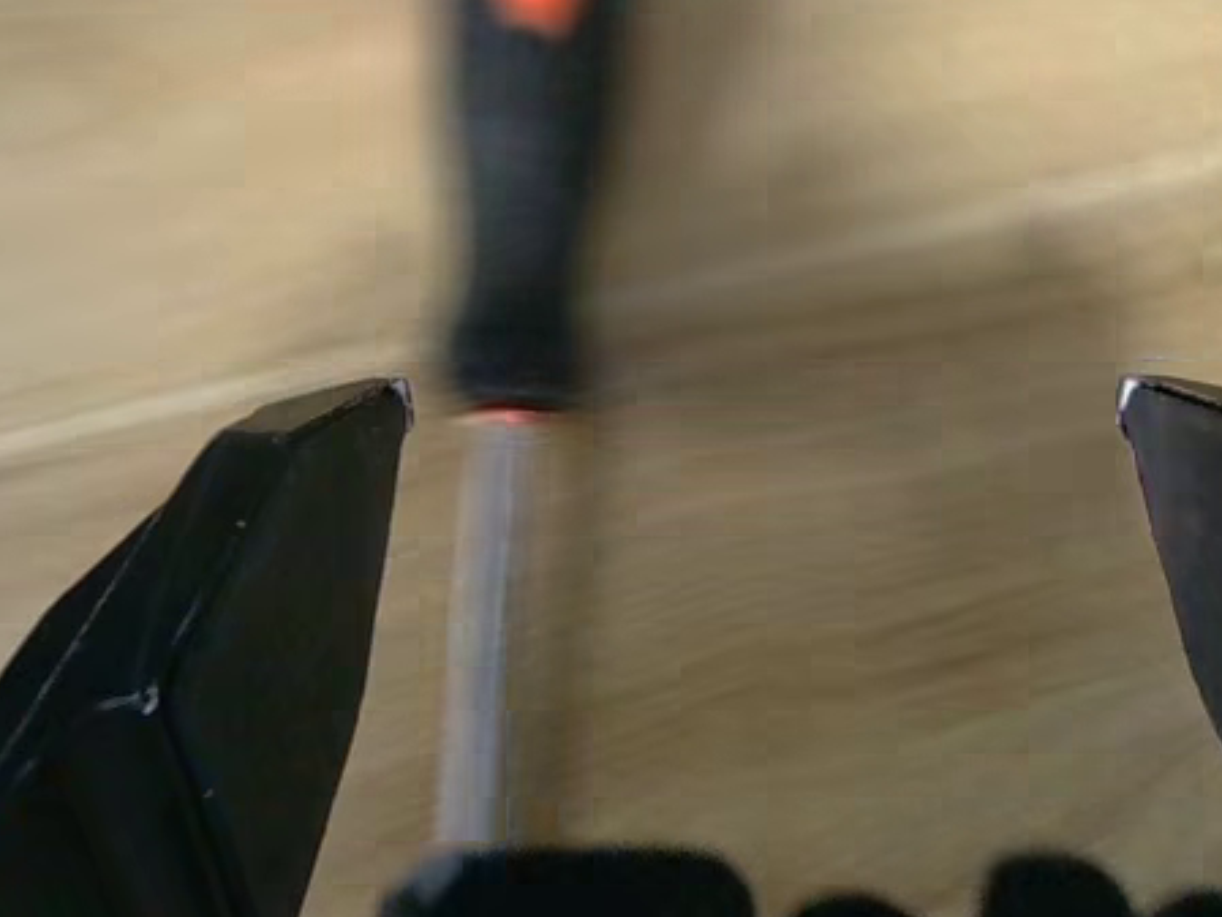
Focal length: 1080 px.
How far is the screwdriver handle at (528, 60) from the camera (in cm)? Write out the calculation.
Physical span ≈ 1.9 cm
Edge pixels: (456, 57), (613, 64)
Apparent span = √((613 - 456)² + (64 - 57)²) = 157 px
Distance from the camera = focal length · physical span / apparent span = 1080 · 1.9 / 157 = 13.1 cm
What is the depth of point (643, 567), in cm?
13.1
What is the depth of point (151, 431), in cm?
13.6
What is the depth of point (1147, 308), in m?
0.14
